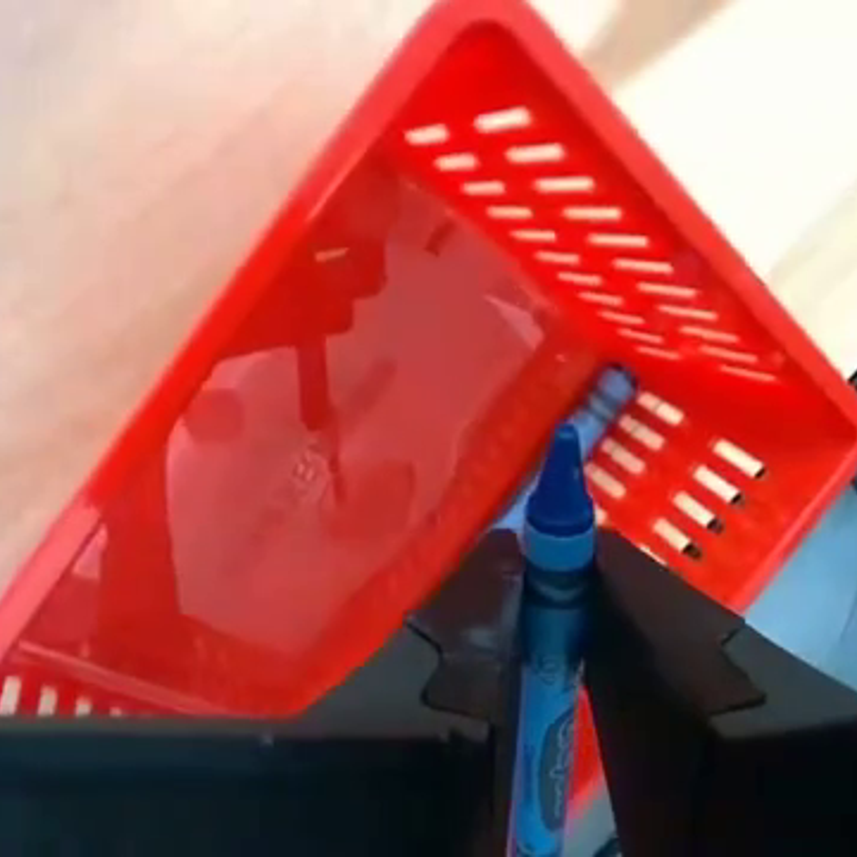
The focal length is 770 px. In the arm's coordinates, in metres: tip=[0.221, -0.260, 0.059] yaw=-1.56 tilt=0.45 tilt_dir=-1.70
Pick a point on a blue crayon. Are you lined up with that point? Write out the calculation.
Blue crayon: pixel (553, 572)
Spot straight below the gripper: (397, 412)
Error right in the picture ~ -0.008 m, after correcting for the viewing angle (in raw pixels, the point is right of the landing spot)
Error up in the picture ~ 0.009 m, after correcting for the viewing angle (in raw pixels, the point is below the landing spot)
Picture right, in the arm's axes = (cos(yaw), sin(yaw)) = (cos(-1.56), sin(-1.56)) = (0.011, -1.000)
Picture up, in the arm's axes = (-sin(yaw), cos(yaw)) = (1.000, 0.011)
Move = error right * picture right + error up * picture up = -0.008 * (0.011, -1.000) + 0.009 * (1.000, 0.011) = (0.009, 0.008) m
Goal = tip + move = (0.221, -0.260) + (0.009, 0.008) = (0.230, -0.252) m
Distance to move = sqrt(0.009**2 + 0.008**2) = 0.012 m
Lined up (within 0.02 m)? 0.012 < 0.02, so yes
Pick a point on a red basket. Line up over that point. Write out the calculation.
Red basket: pixel (717, 405)
Spot straight below the gripper: (397, 412)
Error right in the picture ~ 0.061 m
Error up in the picture ~ 0.001 m
Picture right, in the arm's axes = (cos(yaw), sin(yaw)) = (cos(-1.56), sin(-1.56)) = (0.011, -1.000)
Picture up, in the arm's axes = (-sin(yaw), cos(yaw)) = (1.000, 0.011)
Move = error right * picture right + error up * picture up = 0.061 * (0.011, -1.000) + 0.001 * (1.000, 0.011) = (0.002, -0.061) m
Goal = tip + move = (0.221, -0.260) + (0.002, -0.061) = (0.223, -0.321) m
Distance to move = sqrt(0.002**2 + (-0.061)**2) = 0.061 m
Lined up already (within 0.02 m)? 0.061 >= 0.02, so no
